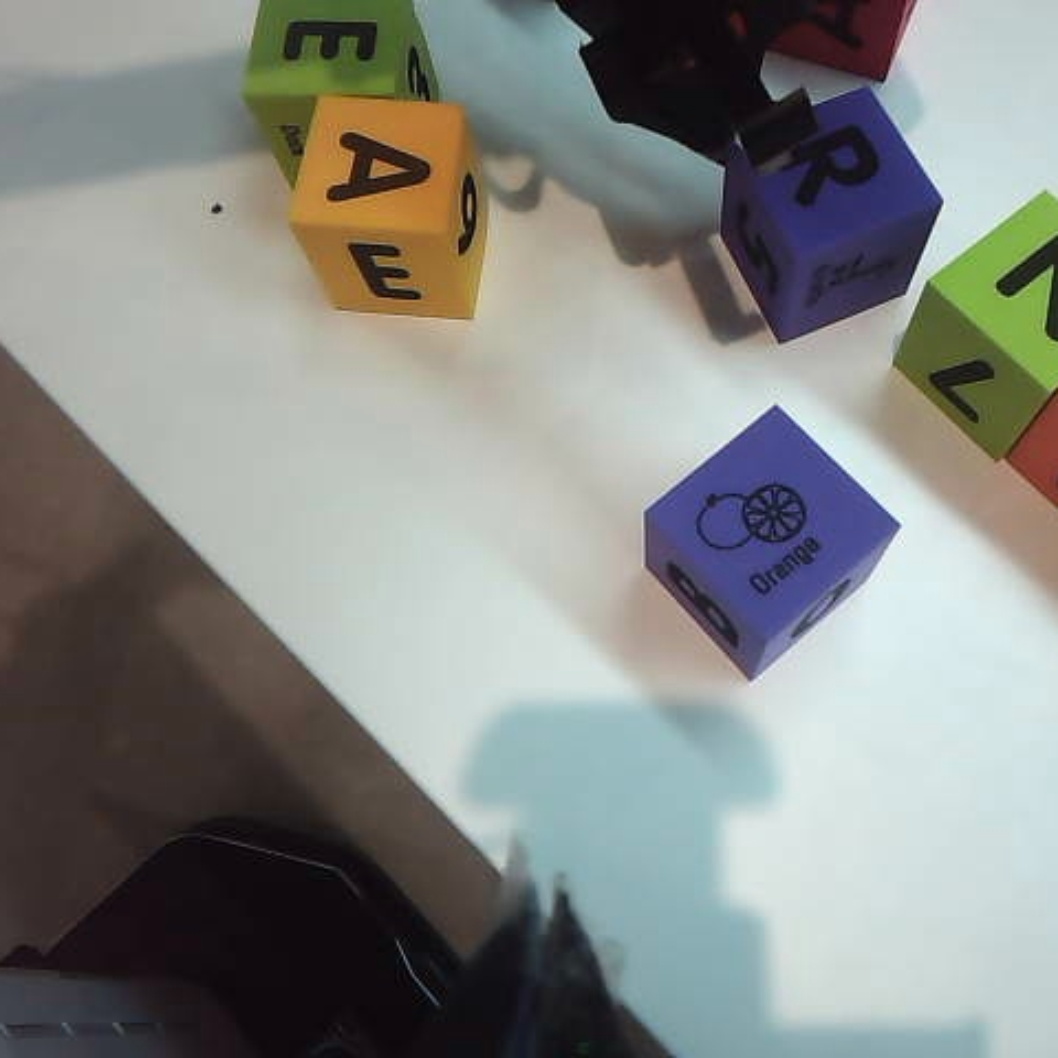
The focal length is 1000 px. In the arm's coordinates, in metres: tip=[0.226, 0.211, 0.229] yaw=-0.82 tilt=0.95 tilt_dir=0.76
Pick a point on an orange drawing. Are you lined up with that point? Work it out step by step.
Orange drawing: pixel (768, 530)
Going straight down, the gripper lands at: (621, 937)
Error right in the picture ≈ 0.041 m
Error up in the picture ≈ 0.105 m
Picture right, in the arm's axes = (cos(yaw), sin(yaw)) = (cos(-0.82), sin(-0.82)) = (0.682, -0.731)
Picture up, in the arm's axes = (-sin(yaw), cos(yaw)) = (0.731, 0.682)
Move = error right × picture right + error up × picture up = 0.041 × (0.682, -0.731) + 0.105 × (0.731, 0.682) = (0.105, 0.042) m
Goal = tip + move = (0.226, 0.211) + (0.105, 0.042) = (0.331, 0.253) m
Distance to move = √(0.105² + 0.042²) = 0.113 m
Lined up (within 0.02 m)? 0.113 ≥ 0.02, so no
